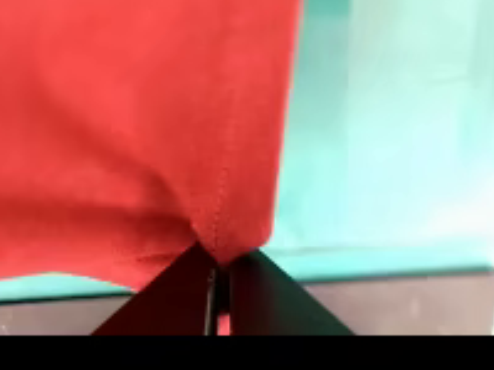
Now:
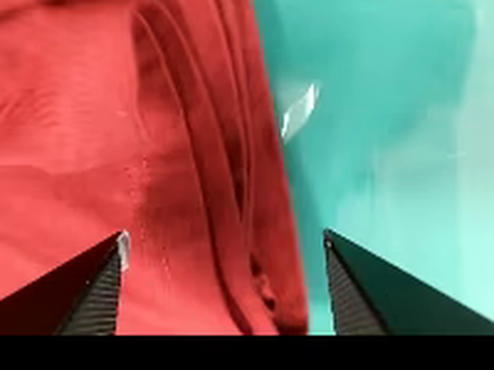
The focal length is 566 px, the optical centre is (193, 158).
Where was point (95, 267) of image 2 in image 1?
on the gripper
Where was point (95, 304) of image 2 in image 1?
on the gripper
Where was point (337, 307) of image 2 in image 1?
on the gripper
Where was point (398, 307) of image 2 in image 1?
on the gripper
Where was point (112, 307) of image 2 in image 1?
on the gripper
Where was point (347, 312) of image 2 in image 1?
on the gripper
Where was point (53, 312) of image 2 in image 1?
on the gripper
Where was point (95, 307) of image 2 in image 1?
on the gripper
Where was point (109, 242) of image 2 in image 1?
on the gripper
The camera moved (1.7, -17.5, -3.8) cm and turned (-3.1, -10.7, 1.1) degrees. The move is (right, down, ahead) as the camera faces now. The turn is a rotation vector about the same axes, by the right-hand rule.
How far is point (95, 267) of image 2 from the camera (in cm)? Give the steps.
Match in image 1: it moves with the camera, so can't triangulate
Depth by eye ~ 14.0 cm
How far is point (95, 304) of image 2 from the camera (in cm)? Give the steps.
Match in image 1: it moves with the camera, so can't triangulate
Depth by eye ~ 13.8 cm
